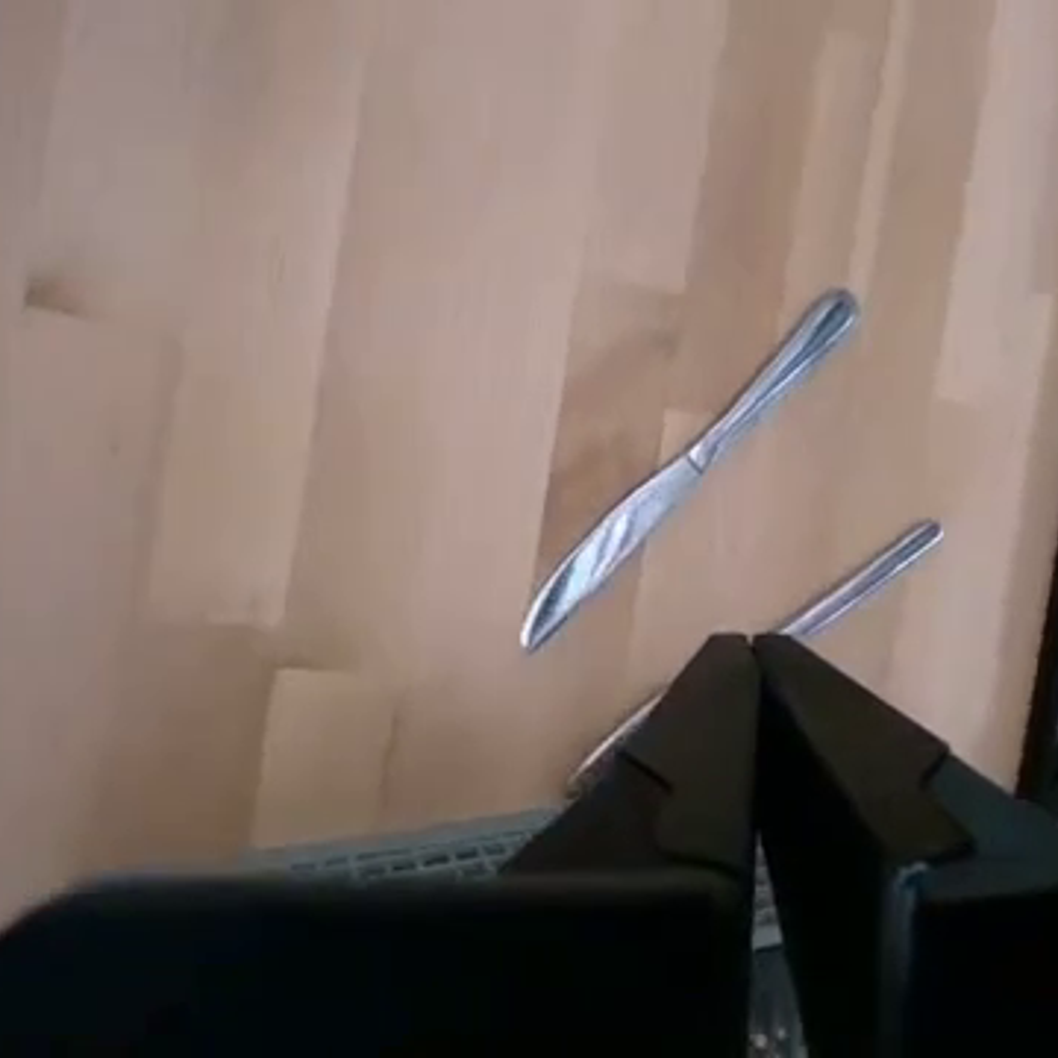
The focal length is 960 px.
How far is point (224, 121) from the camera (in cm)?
33.1
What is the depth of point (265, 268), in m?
0.341
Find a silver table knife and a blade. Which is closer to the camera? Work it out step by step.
Silver table knife: pixel (833, 603), depth ≈ 45.6 cm
Blade: pixel (624, 527), depth ≈ 40.8 cm
Comparison: 40.8 < 45.6
Closer to the camera: blade
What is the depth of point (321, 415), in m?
0.353
